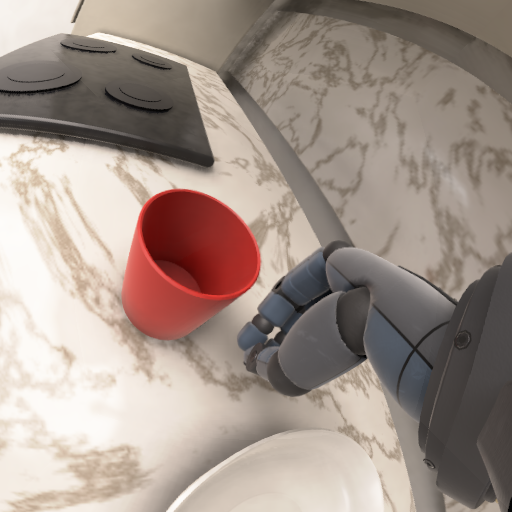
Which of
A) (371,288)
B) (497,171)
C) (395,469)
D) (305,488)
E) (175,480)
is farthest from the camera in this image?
(497,171)

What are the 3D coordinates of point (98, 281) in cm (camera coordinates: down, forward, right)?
(2.1, 16.0, -12.8)

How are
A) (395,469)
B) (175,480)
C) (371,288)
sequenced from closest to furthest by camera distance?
(371,288), (175,480), (395,469)

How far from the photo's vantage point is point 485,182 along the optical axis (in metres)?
0.286

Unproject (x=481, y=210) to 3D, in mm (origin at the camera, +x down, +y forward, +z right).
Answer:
(-88, 297, 438)

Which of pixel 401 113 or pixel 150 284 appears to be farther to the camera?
pixel 401 113

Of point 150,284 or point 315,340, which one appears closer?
point 315,340

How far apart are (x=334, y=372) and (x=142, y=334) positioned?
0.149 m

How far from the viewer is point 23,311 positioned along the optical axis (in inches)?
4.18

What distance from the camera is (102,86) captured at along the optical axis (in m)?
0.273

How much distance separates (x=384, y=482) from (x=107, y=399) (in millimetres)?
365

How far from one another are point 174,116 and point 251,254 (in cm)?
33.5

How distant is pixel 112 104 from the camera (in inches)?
10.27

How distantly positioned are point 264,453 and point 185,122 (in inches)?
18.06

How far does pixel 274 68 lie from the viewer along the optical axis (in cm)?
83.5

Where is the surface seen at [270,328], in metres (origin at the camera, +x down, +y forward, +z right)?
(0.043, 0.136, 0.009)

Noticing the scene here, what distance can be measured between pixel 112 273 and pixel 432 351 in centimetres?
20.9

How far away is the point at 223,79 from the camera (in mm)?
1407

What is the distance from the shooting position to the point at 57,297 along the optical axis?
131mm

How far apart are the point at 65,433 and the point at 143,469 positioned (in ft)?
0.189

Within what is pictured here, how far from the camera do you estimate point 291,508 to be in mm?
117

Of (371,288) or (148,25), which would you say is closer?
(371,288)

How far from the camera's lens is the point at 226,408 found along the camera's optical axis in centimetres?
16.3
